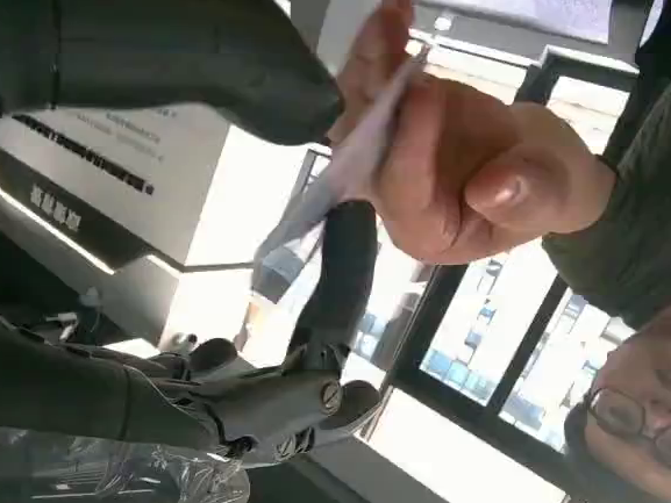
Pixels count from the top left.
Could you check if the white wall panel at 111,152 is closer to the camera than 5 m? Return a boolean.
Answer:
true
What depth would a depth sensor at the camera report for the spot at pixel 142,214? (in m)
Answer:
3.27
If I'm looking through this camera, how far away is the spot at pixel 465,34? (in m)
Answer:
3.18
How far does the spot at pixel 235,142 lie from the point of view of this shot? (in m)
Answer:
3.13
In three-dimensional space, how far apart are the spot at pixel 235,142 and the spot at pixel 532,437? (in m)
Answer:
2.63
